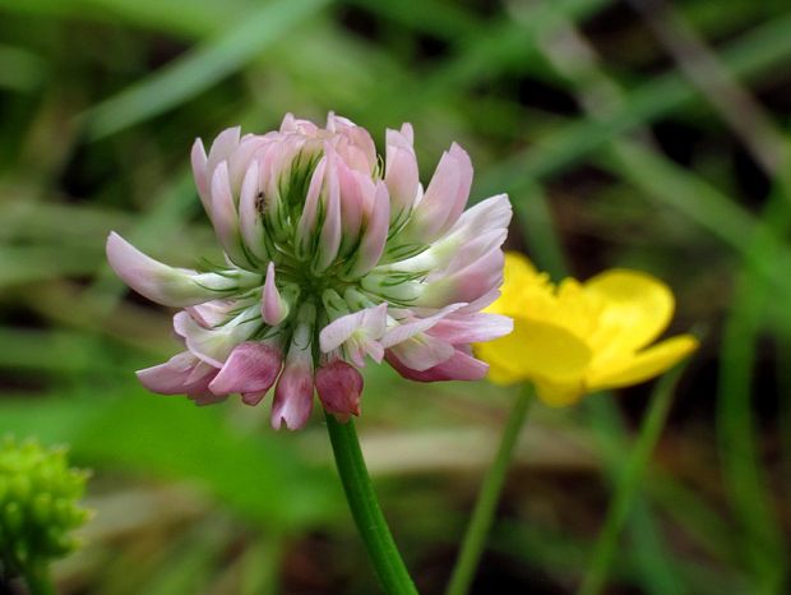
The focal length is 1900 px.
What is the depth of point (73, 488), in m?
0.133
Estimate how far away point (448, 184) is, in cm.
11.1
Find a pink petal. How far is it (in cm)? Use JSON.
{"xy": [163, 277], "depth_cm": 11.1}
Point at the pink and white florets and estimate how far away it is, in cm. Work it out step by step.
Position in the image: (325, 271)
Endpoints: (142, 294), (505, 233)
Size in the image = √((505 − 142)² + (294 − 233)²) = 368 px
Actual size ≈ 2.1 cm
Distance from the camera = focal length × actual size ÷ size in the image = 1900 × 2.1 ÷ 368 = 10.8 cm
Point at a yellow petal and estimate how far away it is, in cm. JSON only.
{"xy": [536, 354], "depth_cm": 13.1}
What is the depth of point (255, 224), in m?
0.109
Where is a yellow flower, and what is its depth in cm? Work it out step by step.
Position in the image: (581, 332)
Endpoints: (476, 347), (693, 337)
Size in the image = √((693 − 476)² + (347 − 337)²) = 217 px
Actual size ≈ 1.5 cm
Distance from the camera = focal length × actual size ÷ size in the image = 1900 × 1.5 ÷ 217 = 13.1 cm
